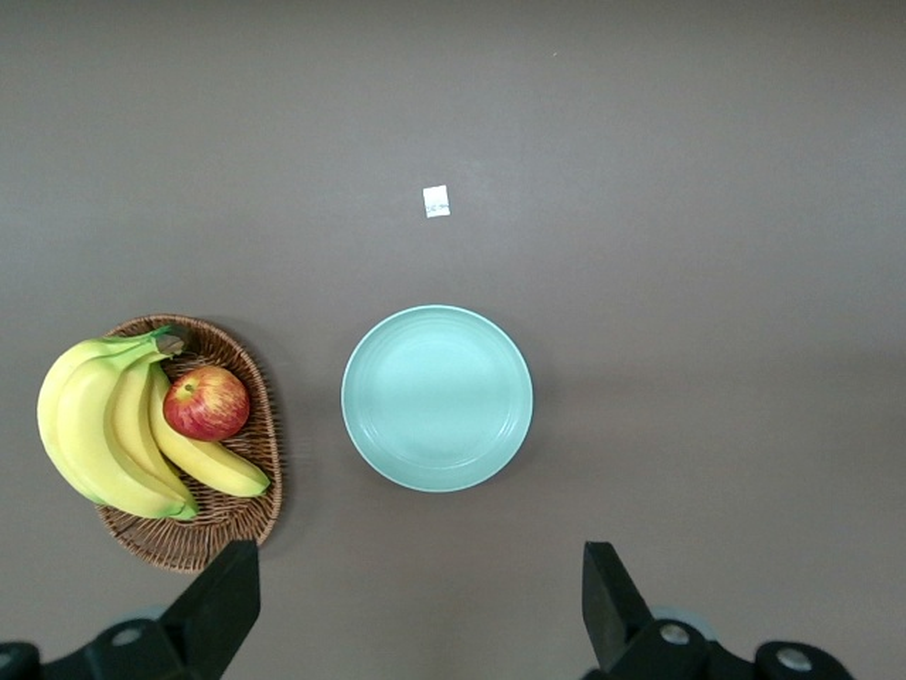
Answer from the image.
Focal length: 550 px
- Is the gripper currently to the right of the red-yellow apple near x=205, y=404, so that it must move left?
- Yes
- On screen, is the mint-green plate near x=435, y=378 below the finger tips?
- No
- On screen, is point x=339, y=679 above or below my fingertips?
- Below
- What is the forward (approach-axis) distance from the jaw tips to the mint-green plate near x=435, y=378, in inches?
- ~16.6 inches
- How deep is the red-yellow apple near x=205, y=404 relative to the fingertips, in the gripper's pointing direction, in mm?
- ~356 millimetres
